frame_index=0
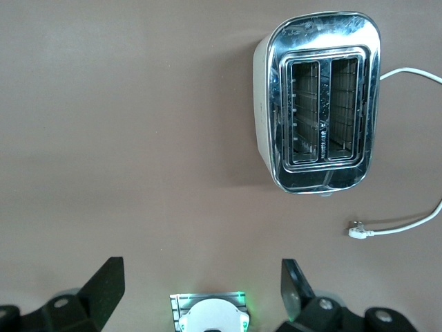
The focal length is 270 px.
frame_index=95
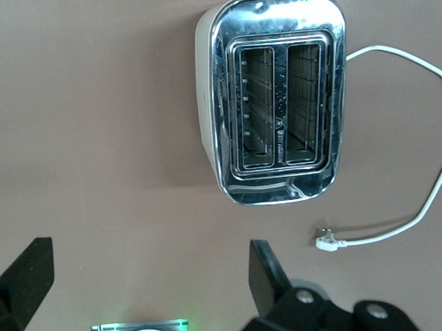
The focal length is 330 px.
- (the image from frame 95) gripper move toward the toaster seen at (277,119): Right by 131 mm / up by 41 mm / forward by 229 mm.
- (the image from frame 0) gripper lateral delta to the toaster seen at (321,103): Right by 150 mm.
